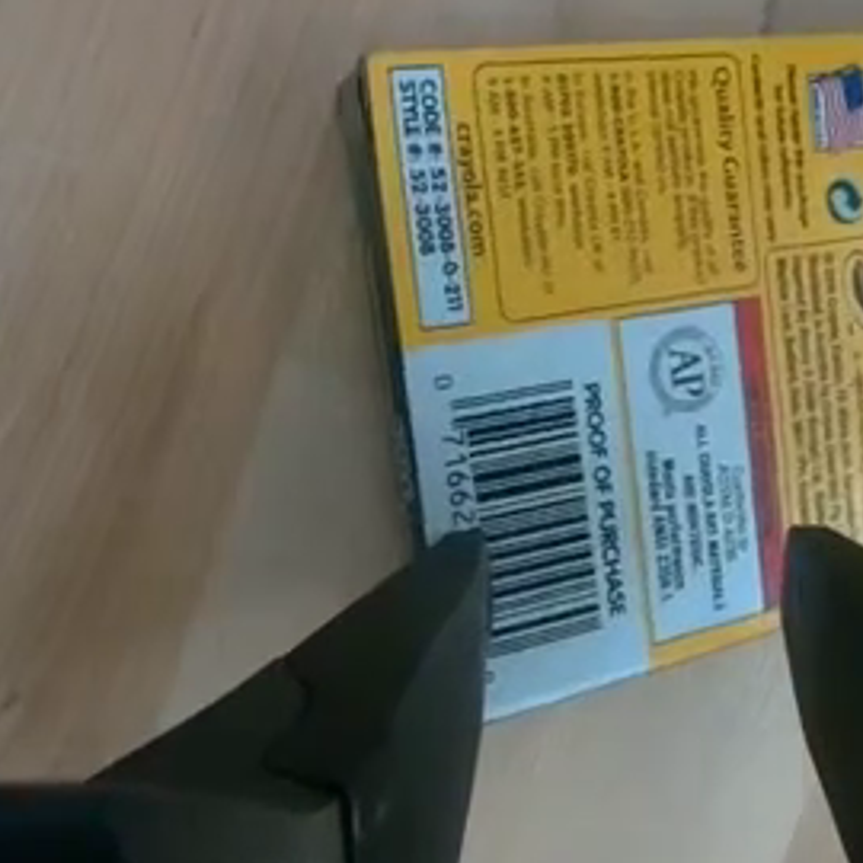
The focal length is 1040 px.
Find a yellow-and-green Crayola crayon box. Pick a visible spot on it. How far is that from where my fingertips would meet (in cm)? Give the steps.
Where the fingertips would meet: at (649, 575), depth ~ 11.0 cm
Yellow-and-green Crayola crayon box: at (733, 241), depth ~ 12.3 cm
Forward = object depth - fingertip depth = 12.3 - 11.0 = 1.3 cm
Right of the fingertips ~ 1.1 cm
Down from the fingertips ~ -3.7 cm
Straight-line distance = sqrt(forward**2 + right**2 + down**2) = sqrt(1.3**2 + 1.1**2 + (-3.7)**2) = 4.1 cm
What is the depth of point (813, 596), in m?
0.096
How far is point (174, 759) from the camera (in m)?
0.060
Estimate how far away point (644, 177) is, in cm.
11.8
